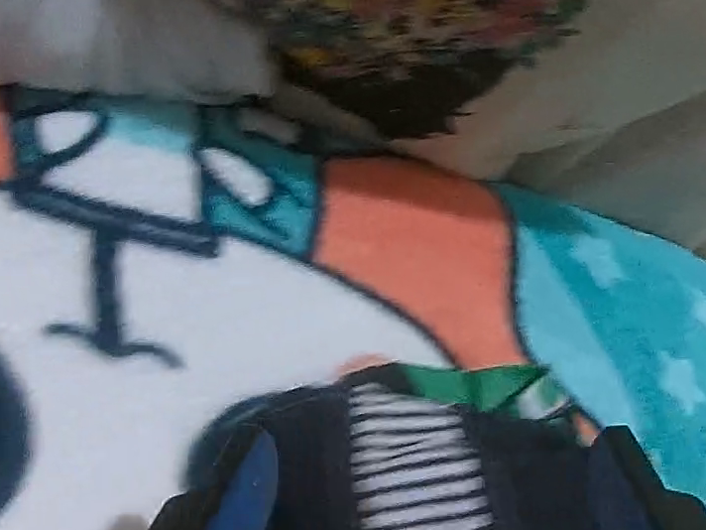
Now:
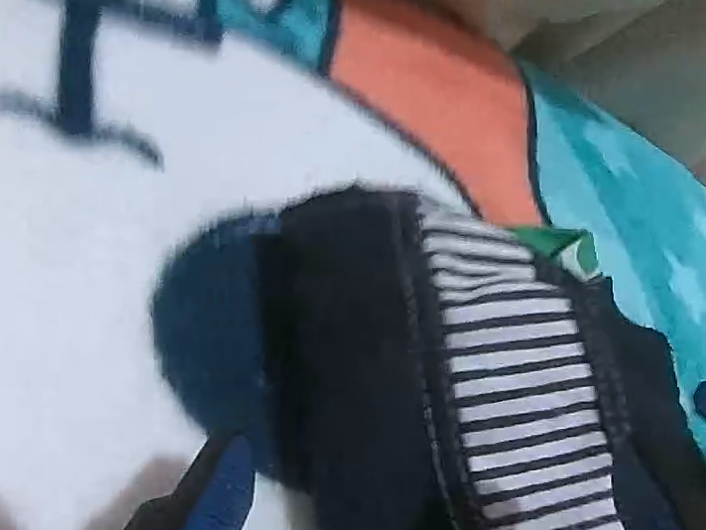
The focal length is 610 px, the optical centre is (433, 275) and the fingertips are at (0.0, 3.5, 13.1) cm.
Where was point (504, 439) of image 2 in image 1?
out of view
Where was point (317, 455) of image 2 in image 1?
out of view
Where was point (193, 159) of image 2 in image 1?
[207, 359]
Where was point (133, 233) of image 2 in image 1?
[166, 427]
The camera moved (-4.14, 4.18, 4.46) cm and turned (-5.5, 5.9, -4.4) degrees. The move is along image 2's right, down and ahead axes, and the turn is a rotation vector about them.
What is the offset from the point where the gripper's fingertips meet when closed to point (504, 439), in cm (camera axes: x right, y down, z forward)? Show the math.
Same point in image 1: out of view, so can't triangulate
Estimated depth: about 15.1 cm
Right of the camera = (x - centre x) * depth / focal length = (504 - 433) * 15.1 / 610 = 1.8 cm
Down from the camera = (y - centre y) * depth / focal length = (439 - 275) * 15.1 / 610 = 4.1 cm
From the fingertips = (right, down, depth) - fingertips = (1.8, 4.1, 15.1) - (0.0, 3.5, 13.1) = (1.8, 0.6, 2.0) cm
If I closed now, would that point be between the fingertips? no
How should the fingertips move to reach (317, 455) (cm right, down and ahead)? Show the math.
Same point in image 1: out of view, so can't triangulate
Estimated depth: about 16.1 cm
Right of the camera: about -3.2 cm
Down from the camera: about 4.9 cm
From the fingertips = (right, down, depth) - fingertips = (-3.2, 4.9, 16.1) - (0.0, 3.5, 13.1) = (-3.2, 1.4, 3.0) cm
If I closed now, would that point be between the fingertips? no
